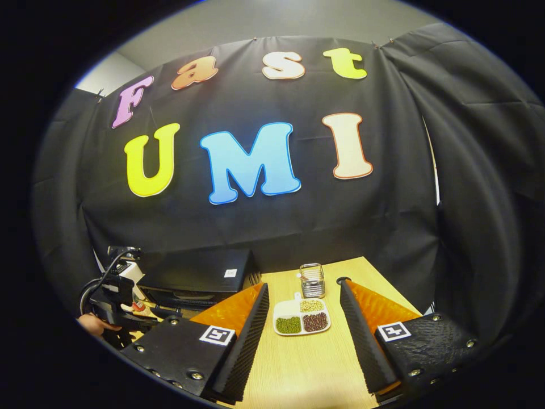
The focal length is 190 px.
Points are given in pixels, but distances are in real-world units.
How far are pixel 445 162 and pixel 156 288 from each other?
1.171m

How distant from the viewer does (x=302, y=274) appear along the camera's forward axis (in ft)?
1.882

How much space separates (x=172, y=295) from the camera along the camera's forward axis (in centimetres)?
38.3

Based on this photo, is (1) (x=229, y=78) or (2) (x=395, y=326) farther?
(1) (x=229, y=78)

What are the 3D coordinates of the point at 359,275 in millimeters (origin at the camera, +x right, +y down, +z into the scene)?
(320, 308, 592)

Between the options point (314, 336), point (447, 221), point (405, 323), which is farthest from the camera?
point (447, 221)

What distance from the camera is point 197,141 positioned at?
652 mm

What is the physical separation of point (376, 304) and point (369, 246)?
72.7 cm

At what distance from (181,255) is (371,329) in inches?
26.22

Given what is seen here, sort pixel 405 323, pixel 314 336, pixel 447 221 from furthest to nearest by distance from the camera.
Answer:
1. pixel 447 221
2. pixel 314 336
3. pixel 405 323

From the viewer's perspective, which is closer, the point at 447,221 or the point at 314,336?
the point at 314,336

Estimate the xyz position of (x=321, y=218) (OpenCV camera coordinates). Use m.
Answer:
(0.188, 0.064, 0.693)

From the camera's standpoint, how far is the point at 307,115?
0.642m

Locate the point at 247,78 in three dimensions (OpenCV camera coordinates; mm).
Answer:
(-137, -625, 619)

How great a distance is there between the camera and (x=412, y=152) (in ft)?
1.989

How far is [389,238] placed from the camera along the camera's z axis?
68.3 centimetres

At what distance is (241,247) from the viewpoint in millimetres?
709

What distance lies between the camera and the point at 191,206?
0.687m

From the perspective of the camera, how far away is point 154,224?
2.273 feet

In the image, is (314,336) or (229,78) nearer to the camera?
(314,336)

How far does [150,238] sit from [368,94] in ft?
4.126

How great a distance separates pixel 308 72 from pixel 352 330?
3.112ft

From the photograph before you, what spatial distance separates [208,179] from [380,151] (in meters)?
0.716
